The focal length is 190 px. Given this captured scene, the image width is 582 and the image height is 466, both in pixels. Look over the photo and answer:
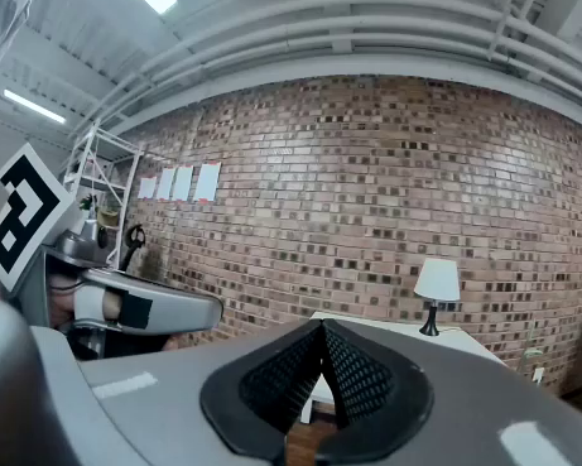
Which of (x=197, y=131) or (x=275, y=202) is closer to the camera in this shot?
(x=275, y=202)

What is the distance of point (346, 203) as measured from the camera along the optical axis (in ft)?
3.247

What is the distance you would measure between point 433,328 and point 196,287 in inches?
57.50

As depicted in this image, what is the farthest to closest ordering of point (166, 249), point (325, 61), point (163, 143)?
1. point (163, 143)
2. point (166, 249)
3. point (325, 61)

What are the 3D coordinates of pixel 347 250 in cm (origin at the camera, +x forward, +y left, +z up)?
(96.1, -29.6, -9.4)

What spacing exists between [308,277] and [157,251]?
1341mm

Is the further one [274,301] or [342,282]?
[274,301]

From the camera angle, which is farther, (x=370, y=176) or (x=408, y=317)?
(x=370, y=176)

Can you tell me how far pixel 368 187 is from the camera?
3.134 ft

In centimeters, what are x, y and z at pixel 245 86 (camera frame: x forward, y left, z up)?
(139.6, 43.0, 124.5)

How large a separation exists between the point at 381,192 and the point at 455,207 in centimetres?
41.2

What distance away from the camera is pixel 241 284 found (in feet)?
3.837

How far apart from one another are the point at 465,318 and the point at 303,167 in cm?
125.1

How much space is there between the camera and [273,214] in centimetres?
114.1

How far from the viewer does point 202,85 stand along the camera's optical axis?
5.369 feet

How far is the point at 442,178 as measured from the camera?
0.807 m

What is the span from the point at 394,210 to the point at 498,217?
613 mm

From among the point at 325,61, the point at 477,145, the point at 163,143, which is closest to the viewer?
the point at 477,145

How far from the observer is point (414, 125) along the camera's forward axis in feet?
2.903

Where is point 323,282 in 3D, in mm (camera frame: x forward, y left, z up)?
(990, -172, -265)

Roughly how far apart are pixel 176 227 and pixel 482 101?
2.433 metres

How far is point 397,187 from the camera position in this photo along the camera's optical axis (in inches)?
35.33

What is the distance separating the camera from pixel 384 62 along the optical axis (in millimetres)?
984
